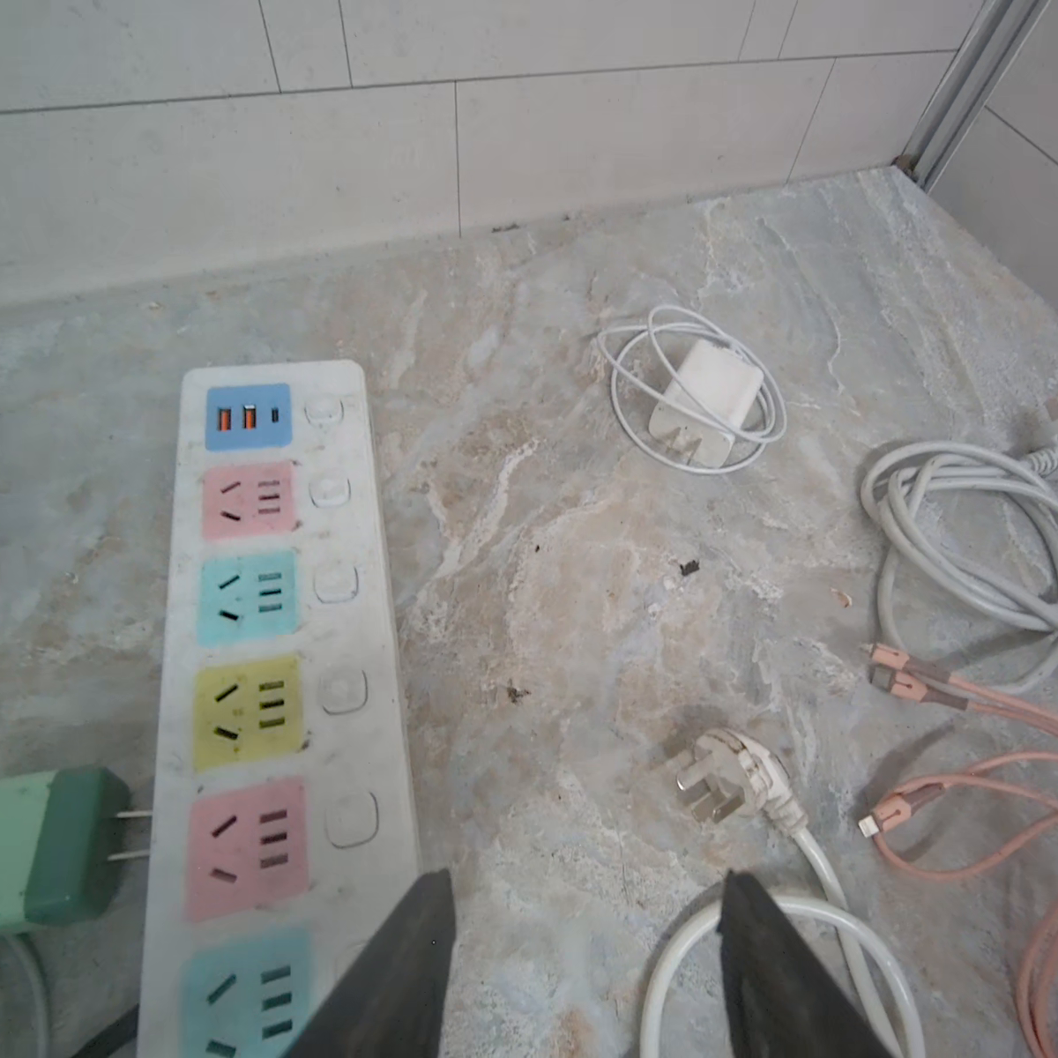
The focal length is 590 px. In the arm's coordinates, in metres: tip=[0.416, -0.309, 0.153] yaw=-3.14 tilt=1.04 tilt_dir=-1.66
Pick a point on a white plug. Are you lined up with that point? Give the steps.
White plug: pixel (726, 778)
Spot straight below the gripper: (517, 940)
Offset right in the image ≈ 0.079 m
Offset up in the image ≈ 0.050 m
Image right, in the arm's axes = (cos(yaw), sin(yaw)) = (cos(-3.14), sin(-3.14)) = (-1.000, -0.002)
Image up, in the arm's axes = (-sin(yaw), cos(yaw)) = (0.002, -1.000)
Move = offset right × image right + offset up × image up = 0.079 × (-1.000, -0.002) + 0.050 × (0.002, -1.000) = (-0.079, -0.050) m
Goal = tip + move = (0.416, -0.309) + (-0.079, -0.050) = (0.337, -0.359) m
Distance to move = √((-0.079)² + (-0.050)²) = 0.093 m
Lined up (within 0.02 m)? 0.093 ≥ 0.02, so no
